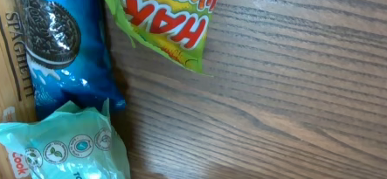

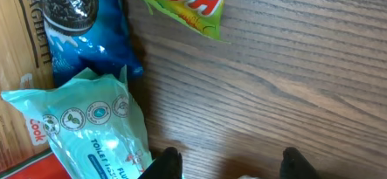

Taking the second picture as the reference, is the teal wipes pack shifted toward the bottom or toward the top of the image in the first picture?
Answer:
Toward the bottom
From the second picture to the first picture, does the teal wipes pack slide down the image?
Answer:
Yes
